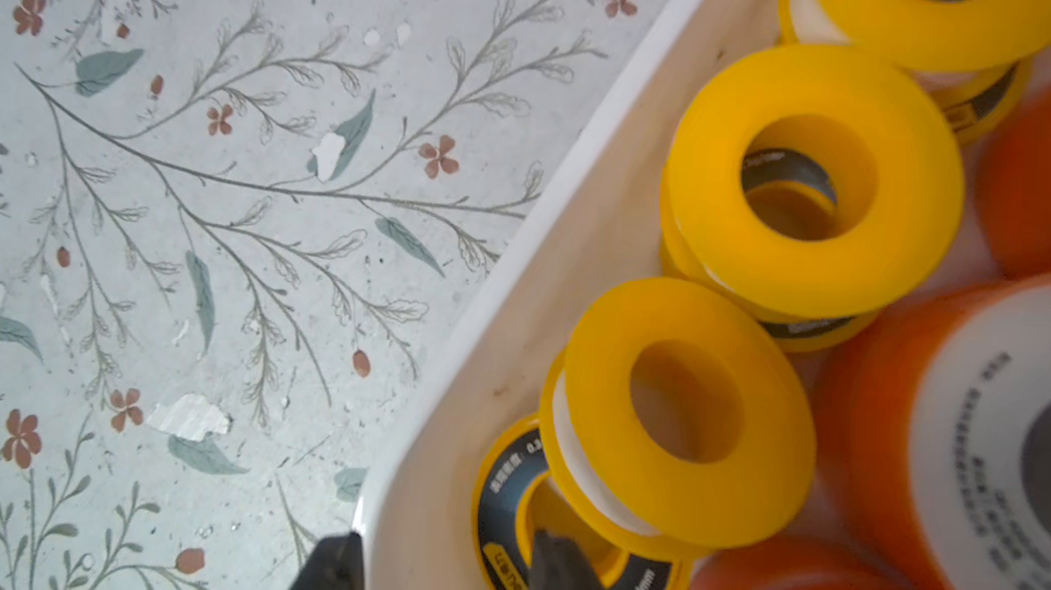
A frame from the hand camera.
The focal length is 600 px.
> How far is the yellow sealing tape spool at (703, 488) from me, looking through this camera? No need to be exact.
5 in
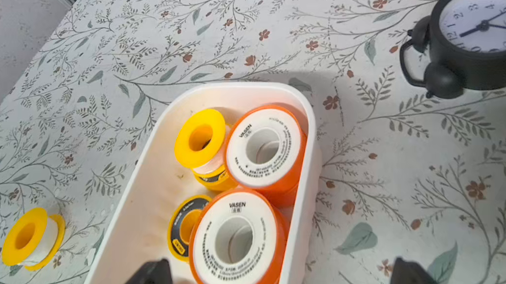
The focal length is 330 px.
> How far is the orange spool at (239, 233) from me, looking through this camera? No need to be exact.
10 in
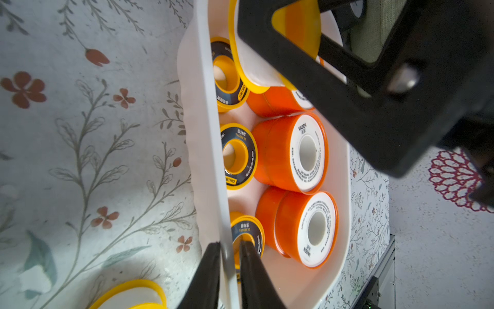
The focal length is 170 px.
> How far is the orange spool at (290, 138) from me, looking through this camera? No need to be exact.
6 in
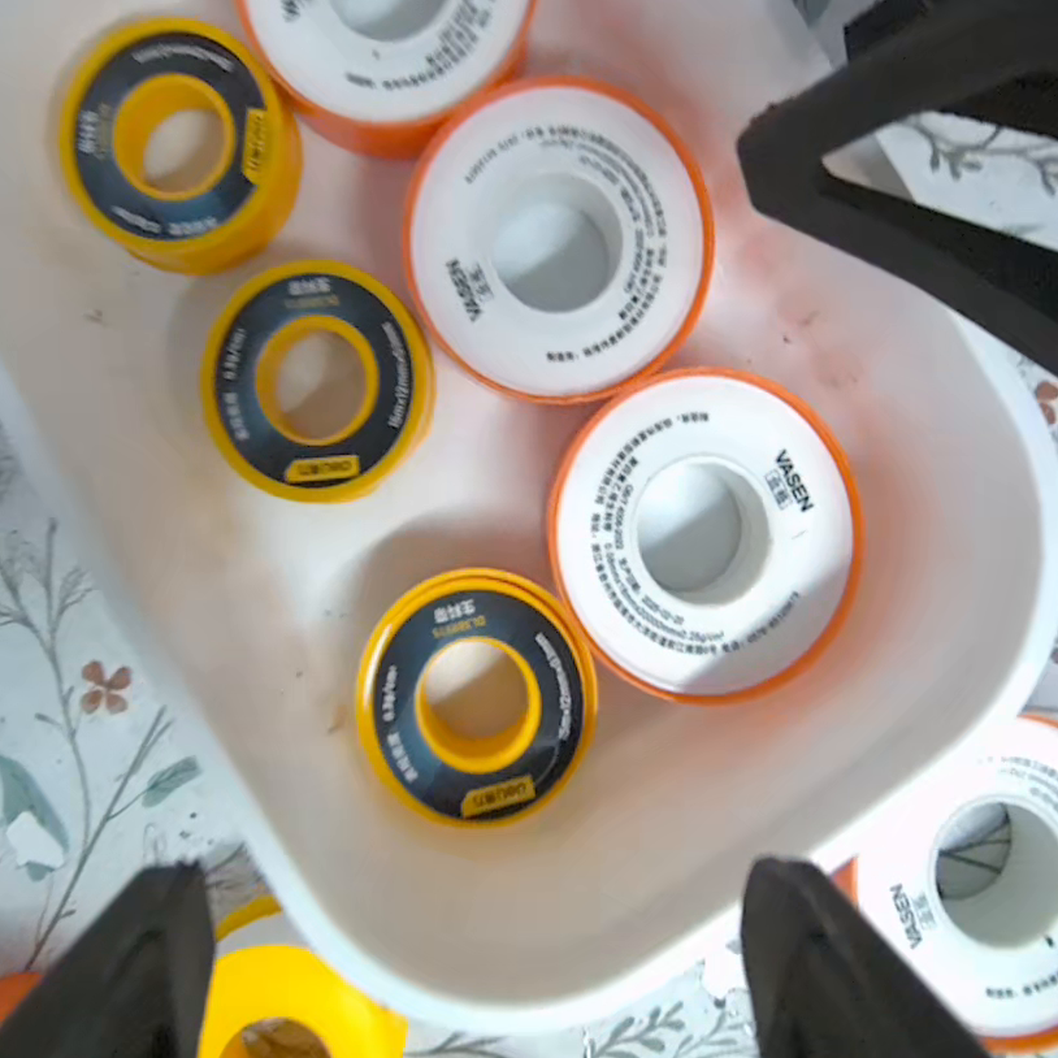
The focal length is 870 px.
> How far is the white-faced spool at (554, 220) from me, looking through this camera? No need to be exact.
8 in
